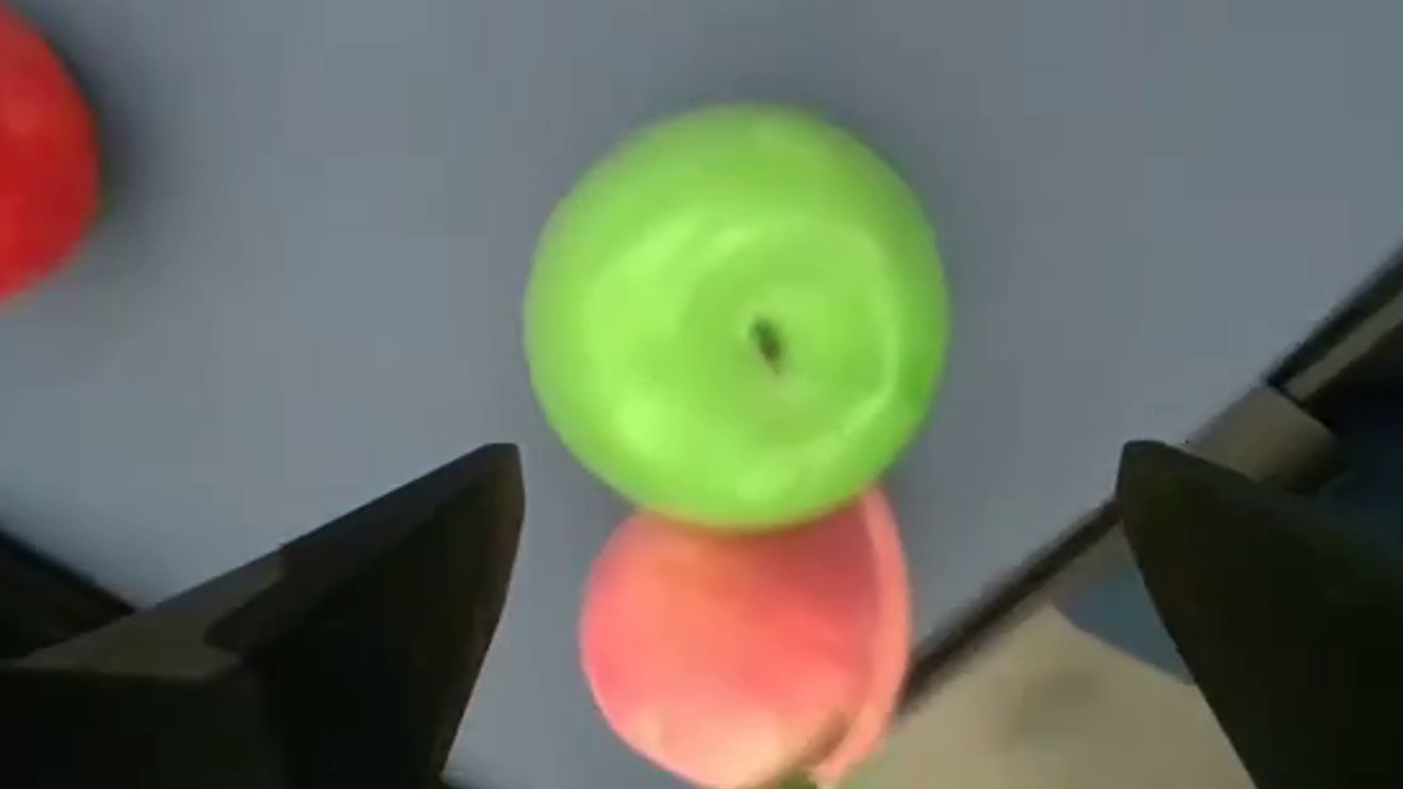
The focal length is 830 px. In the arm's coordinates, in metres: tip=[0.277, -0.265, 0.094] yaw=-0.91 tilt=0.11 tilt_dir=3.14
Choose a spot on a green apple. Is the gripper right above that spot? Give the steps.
Green apple: pixel (736, 311)
Spot straight below the gripper: (815, 376)
Error right in the picture ≈ -0.013 m
Error up in the picture ≈ 0.010 m
Picture right, in the arm's axes = (cos(yaw), sin(yaw)) = (cos(-0.91), sin(-0.91)) = (0.614, -0.790)
Picture up, in the arm's axes = (-sin(yaw), cos(yaw)) = (0.790, 0.614)
Move = error right × picture right + error up × picture up = -0.013 × (0.614, -0.790) + 0.010 × (0.790, 0.614) = (0.000, 0.016) m
Goal = tip + move = (0.277, -0.265) + (0.000, 0.016) = (0.277, -0.249) m
Length of the move = √(0.000² + 0.016²) = 0.016 m
Lined up (within 0.02 m)? 0.016 < 0.02, so yes
